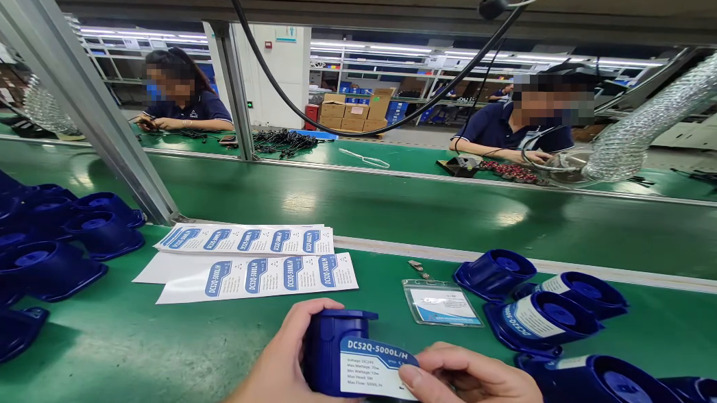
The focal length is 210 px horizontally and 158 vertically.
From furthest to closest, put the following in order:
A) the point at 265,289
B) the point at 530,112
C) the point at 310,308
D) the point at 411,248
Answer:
the point at 530,112
the point at 411,248
the point at 265,289
the point at 310,308

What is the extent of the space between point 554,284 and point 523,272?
4.5cm

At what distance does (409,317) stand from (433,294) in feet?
0.227

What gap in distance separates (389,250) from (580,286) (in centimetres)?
25.7

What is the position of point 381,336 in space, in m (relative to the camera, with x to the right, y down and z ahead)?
(0.028, 0.236, 0.290)

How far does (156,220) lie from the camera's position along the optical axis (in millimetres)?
372

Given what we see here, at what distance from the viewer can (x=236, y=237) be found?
1.223 ft

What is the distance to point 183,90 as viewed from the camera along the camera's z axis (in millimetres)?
891

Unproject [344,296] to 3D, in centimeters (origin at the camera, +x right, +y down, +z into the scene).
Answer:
(-2.3, 19.2, 32.6)

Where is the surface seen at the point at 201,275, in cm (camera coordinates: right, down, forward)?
(-25.0, 15.8, 29.9)

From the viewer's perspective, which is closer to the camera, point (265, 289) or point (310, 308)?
point (310, 308)

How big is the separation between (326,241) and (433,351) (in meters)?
0.249

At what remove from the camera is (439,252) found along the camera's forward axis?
0.470m

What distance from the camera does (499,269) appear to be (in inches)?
13.98

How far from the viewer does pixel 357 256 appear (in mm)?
405

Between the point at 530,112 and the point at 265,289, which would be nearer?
the point at 265,289

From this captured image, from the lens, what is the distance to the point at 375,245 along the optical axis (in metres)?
0.447

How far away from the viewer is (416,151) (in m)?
1.107

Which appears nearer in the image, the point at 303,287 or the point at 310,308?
the point at 310,308

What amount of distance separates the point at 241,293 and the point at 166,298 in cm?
10.6

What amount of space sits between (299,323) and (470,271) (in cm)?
31.5

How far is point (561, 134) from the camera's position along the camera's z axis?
1273mm

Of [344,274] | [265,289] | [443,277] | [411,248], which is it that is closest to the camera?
[265,289]
